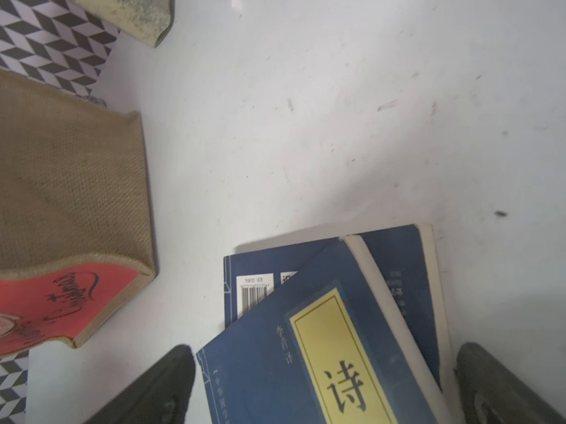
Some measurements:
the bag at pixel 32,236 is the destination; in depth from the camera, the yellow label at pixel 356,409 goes farther
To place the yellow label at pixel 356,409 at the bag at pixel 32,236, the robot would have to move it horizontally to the left in the image.
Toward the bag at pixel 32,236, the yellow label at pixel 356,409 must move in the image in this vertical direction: up.
